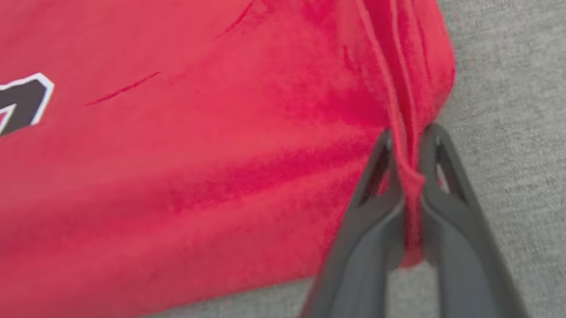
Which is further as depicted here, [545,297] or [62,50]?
[62,50]

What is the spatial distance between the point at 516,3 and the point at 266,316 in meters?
0.13

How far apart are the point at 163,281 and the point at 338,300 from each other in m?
0.10

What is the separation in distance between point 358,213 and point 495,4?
9.8cm

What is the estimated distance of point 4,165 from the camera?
0.599ft

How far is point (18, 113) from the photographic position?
0.635ft

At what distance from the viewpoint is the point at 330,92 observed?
0.465ft

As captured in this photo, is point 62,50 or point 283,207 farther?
point 62,50

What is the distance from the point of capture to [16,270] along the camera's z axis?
169 mm

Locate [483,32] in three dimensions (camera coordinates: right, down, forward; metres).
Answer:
(0.065, -0.041, 0.131)

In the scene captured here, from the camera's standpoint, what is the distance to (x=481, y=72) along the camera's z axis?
128 millimetres

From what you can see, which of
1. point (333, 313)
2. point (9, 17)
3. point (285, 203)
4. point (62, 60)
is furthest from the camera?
point (9, 17)

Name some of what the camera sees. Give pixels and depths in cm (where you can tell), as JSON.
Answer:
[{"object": "garment", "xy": [94, 159], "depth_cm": 16.6}, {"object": "red hem", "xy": [409, 175]}]

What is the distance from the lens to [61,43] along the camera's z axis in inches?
7.92

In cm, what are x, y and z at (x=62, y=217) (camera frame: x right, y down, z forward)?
(-6.8, 1.8, 16.3)

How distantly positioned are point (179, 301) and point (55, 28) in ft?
0.43

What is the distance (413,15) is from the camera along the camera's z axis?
12.8 centimetres

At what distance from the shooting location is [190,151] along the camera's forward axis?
152 millimetres
